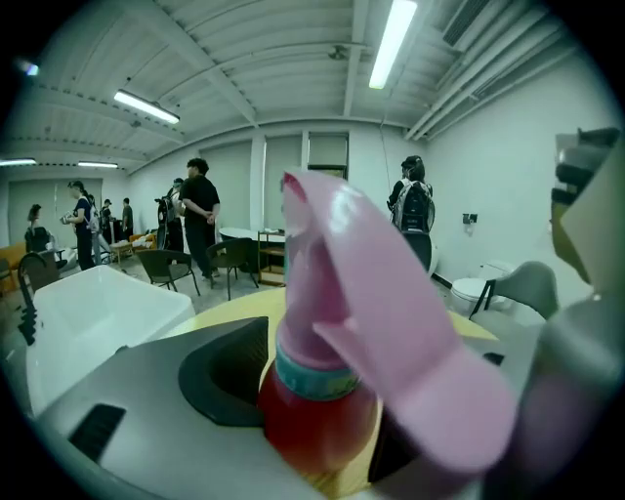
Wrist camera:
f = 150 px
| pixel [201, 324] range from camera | 0.2 m |
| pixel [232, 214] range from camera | 2.7 m |
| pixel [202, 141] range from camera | 2.3 m |
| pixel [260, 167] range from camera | 2.4 m |
